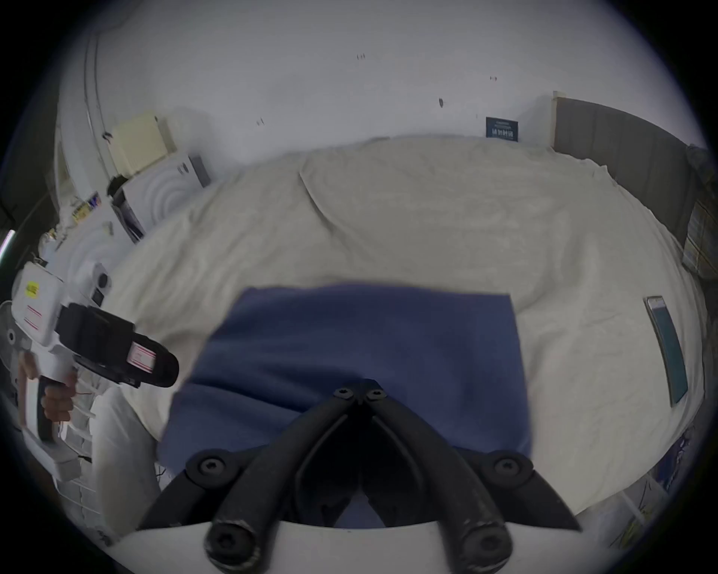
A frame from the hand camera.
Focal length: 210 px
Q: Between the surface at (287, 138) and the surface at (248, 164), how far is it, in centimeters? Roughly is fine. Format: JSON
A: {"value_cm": 33}
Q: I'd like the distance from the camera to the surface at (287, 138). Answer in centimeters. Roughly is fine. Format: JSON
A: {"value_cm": 96}
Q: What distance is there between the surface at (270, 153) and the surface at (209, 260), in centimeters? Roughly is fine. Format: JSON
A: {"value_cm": 109}
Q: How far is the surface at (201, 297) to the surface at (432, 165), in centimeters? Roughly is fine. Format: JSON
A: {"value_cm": 51}
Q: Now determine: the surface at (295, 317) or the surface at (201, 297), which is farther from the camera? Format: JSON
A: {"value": "surface at (201, 297)"}
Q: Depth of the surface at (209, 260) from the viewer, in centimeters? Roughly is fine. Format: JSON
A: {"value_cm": 30}
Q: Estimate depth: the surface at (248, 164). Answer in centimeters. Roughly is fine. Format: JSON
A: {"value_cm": 109}
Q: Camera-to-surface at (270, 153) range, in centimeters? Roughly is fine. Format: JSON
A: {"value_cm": 104}
